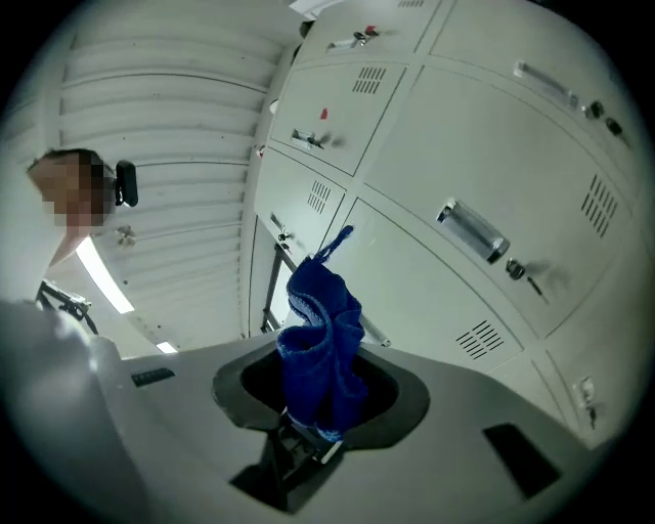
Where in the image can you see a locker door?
(483,263)

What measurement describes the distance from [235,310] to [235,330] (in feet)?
3.298

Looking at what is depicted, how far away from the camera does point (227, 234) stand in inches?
70.38

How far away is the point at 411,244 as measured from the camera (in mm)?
243

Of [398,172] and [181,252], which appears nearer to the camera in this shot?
[398,172]

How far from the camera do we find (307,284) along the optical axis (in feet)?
0.405

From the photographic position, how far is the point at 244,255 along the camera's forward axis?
2.038 m

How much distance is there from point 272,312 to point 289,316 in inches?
26.37

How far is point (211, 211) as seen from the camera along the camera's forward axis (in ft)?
4.773

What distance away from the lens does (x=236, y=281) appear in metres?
2.436

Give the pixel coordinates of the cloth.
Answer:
[322, 353]

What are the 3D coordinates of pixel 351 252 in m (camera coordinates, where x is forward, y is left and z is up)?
(0.337, -0.056, 0.012)

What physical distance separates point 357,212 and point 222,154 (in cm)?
162.8

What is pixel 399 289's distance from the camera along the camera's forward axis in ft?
0.898

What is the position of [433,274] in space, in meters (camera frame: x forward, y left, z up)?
(0.226, -0.178, -0.029)

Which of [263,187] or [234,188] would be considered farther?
[234,188]

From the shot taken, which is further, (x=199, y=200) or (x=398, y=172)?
(x=199, y=200)

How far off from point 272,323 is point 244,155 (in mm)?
2956

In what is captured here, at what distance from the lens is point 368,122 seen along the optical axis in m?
0.237
